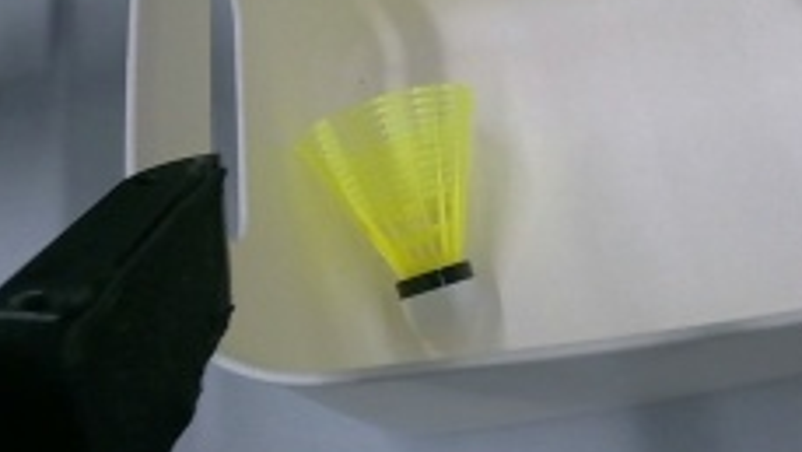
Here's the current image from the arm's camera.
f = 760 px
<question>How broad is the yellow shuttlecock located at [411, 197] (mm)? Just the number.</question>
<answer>45</answer>
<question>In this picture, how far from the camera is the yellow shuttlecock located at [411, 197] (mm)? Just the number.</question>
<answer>248</answer>
